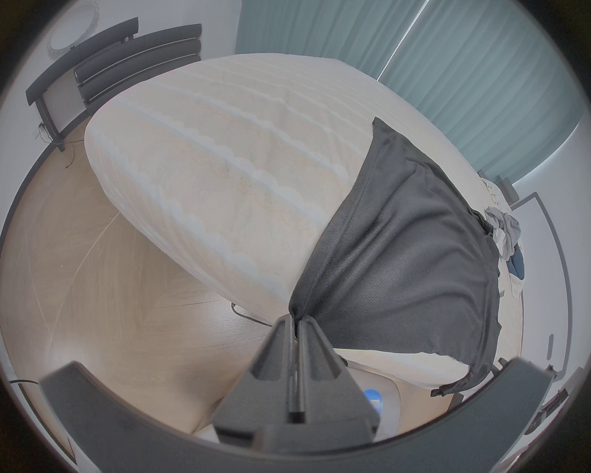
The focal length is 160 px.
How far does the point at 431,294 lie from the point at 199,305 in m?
0.57

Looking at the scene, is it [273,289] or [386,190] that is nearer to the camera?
[273,289]

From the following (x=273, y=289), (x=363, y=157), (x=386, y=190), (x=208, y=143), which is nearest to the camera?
(x=273, y=289)

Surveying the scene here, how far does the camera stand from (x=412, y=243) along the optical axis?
6.43 inches

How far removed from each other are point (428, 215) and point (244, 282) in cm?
26.1

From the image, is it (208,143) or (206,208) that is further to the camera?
(208,143)

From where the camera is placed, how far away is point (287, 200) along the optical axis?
5.73 inches

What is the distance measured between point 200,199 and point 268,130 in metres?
0.12

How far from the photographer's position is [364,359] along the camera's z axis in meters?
0.12

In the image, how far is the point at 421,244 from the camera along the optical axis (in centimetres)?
16.6

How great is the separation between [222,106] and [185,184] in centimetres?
14.6

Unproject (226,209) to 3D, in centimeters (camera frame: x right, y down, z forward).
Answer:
(-5.8, -2.3, 12.7)

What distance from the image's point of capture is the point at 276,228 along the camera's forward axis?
0.13 meters

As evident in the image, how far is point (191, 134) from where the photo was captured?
0.14 m

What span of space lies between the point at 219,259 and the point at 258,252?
0.110 ft

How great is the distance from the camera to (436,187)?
245mm

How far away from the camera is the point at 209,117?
16.0 cm

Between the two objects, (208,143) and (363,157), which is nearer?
(208,143)

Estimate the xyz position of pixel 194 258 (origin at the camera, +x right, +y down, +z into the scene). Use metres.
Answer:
(-0.095, 0.021, 0.136)

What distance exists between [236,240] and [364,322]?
5.18 inches

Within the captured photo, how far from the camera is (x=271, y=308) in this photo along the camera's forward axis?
0.446 ft

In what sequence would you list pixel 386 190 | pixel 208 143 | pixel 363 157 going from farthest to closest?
pixel 363 157 → pixel 386 190 → pixel 208 143

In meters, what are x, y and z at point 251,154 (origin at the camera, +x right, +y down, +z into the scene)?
(-0.045, -0.086, 0.154)
